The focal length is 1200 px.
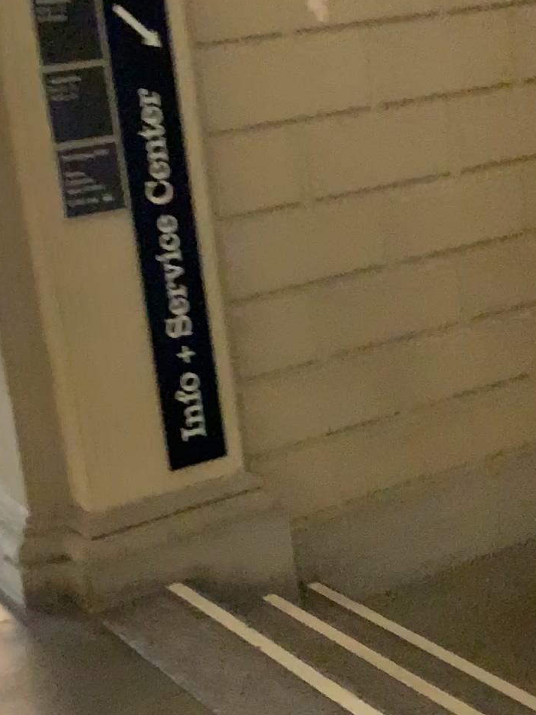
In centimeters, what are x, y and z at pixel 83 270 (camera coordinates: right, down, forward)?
(-55, -26, 358)

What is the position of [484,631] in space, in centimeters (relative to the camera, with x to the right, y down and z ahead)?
(71, 90, 398)

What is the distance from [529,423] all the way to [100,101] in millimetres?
2256

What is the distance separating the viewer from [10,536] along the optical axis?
3.84 m

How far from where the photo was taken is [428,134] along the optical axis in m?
4.38

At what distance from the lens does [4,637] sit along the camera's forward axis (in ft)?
11.4

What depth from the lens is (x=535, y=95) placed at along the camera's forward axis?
4636mm

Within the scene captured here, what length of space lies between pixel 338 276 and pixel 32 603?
1538mm

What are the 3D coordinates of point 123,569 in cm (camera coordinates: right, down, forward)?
(-44, 65, 367)

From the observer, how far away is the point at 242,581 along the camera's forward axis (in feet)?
12.5

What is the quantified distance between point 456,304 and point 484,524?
0.88 metres

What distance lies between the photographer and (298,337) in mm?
4182

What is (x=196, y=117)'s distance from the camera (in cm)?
386

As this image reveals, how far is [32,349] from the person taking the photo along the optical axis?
11.7ft

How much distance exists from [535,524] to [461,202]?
1.31 m

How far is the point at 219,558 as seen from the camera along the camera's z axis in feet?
12.4
